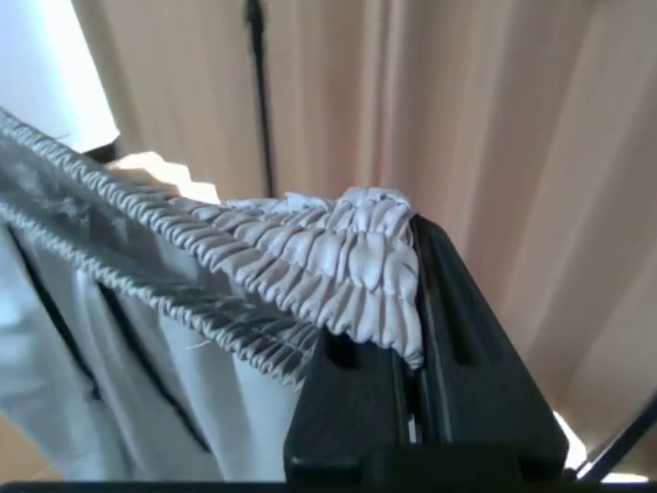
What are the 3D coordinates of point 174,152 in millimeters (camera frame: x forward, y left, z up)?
(1430, 475, 292)

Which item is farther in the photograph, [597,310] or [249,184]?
[249,184]

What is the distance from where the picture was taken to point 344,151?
91.9 cm

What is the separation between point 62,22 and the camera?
1.566 m

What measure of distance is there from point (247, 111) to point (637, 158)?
0.793 meters

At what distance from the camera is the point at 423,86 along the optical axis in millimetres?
733

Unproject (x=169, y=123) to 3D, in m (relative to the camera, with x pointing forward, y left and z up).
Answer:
(1.339, 0.461, 0.358)

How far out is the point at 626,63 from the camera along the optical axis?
1.577 feet

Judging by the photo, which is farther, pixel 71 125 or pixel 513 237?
pixel 71 125

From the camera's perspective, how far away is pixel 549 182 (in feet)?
2.114

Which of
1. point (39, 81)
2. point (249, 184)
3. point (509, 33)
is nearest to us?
point (509, 33)

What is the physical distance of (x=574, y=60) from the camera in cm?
54.2

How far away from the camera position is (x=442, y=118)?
2.354ft

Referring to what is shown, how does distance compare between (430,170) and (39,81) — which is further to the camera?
(39,81)

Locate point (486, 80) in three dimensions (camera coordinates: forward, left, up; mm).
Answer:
(616, -226, 237)

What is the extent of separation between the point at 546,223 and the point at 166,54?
101.2 centimetres

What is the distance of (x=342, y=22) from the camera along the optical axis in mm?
764

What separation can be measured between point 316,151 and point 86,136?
4.175 feet

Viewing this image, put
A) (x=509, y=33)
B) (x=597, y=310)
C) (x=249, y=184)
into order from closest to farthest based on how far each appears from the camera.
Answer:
(x=509, y=33)
(x=597, y=310)
(x=249, y=184)

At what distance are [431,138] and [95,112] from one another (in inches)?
59.72

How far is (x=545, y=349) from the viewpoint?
833mm

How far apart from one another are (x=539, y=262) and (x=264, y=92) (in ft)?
2.047

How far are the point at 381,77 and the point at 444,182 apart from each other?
0.209 meters
